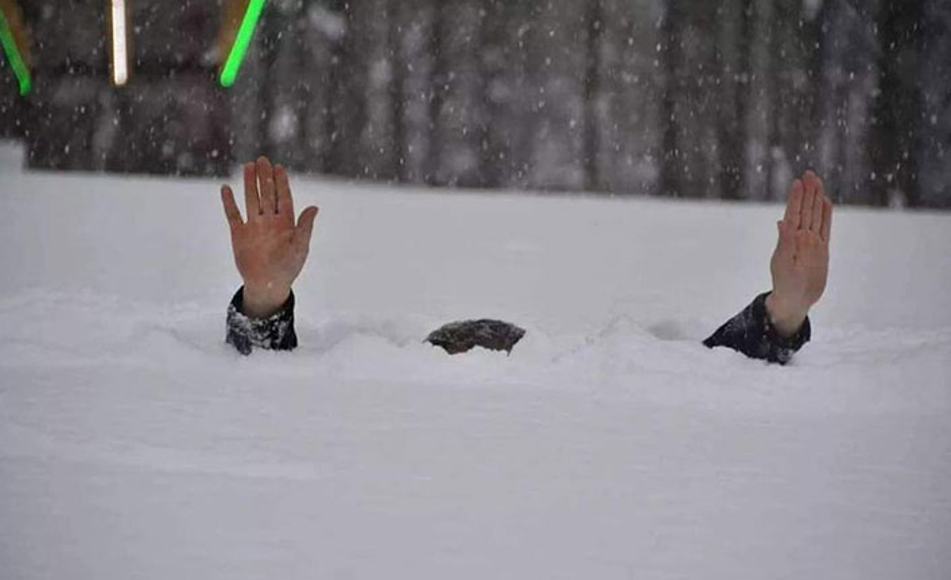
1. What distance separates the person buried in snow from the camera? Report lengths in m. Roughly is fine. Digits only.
2.3
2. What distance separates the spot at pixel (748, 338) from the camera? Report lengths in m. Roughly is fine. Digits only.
2.3
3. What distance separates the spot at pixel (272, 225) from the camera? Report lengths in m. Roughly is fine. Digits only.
2.3
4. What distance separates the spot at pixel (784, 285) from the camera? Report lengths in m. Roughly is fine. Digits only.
2.3
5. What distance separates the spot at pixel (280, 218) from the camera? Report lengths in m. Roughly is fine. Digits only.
2.3
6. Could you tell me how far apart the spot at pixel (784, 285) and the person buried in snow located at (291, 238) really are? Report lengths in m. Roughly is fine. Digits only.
0.7
